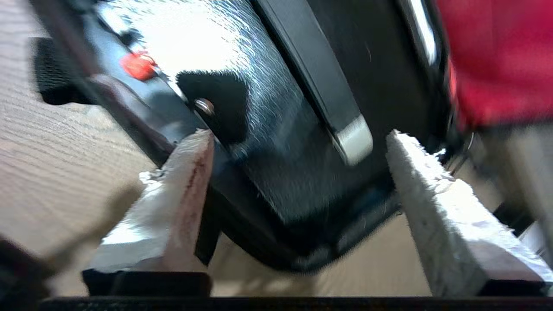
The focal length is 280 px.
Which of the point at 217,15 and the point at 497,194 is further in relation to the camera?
the point at 497,194

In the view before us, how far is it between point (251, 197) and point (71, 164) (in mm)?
229

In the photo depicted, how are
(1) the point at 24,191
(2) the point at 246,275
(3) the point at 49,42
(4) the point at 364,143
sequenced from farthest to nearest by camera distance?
(2) the point at 246,275
(1) the point at 24,191
(4) the point at 364,143
(3) the point at 49,42

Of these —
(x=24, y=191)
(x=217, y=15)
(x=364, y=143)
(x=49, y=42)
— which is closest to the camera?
(x=49, y=42)

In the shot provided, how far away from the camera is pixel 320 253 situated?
7.98 inches

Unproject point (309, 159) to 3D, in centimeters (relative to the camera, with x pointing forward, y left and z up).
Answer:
(21.5, -2.4, -0.1)

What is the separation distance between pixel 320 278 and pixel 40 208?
38.2 centimetres

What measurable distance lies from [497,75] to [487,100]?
0.019m

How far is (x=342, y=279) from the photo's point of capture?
44.8cm

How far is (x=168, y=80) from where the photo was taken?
0.180m

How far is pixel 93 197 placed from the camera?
1.042 ft

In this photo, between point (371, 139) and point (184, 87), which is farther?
point (371, 139)

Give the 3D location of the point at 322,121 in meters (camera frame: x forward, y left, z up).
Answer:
(0.210, -0.034, 0.028)

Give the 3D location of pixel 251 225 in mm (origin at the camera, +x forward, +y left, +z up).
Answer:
(194, 19, -47)

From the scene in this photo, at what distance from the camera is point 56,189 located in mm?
305

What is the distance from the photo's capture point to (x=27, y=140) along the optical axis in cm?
28.8

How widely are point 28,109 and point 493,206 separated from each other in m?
0.694

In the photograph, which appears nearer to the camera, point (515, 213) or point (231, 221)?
point (231, 221)

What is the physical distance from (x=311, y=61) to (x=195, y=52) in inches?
2.97

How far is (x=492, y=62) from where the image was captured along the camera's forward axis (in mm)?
204

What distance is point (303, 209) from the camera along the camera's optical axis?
22.2 centimetres

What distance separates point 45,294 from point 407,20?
471 millimetres

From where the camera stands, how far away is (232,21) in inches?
7.09
